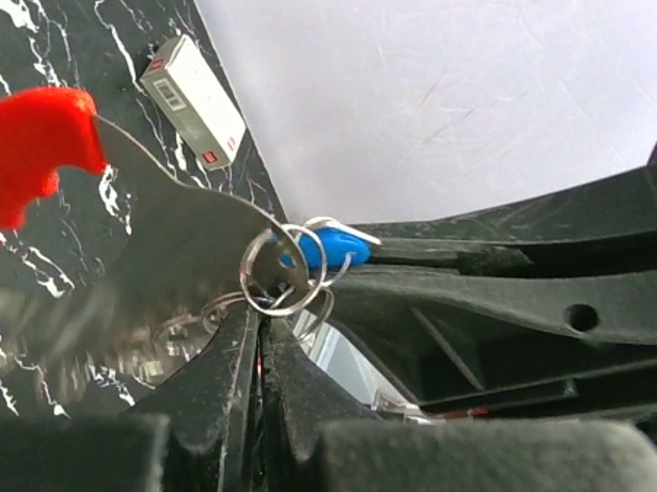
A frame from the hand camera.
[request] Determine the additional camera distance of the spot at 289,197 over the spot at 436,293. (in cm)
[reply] 55.3
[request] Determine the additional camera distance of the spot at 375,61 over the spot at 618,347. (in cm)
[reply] 44.1
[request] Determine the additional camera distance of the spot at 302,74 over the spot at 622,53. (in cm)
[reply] 8.7
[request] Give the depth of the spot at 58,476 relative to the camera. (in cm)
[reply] 3.0
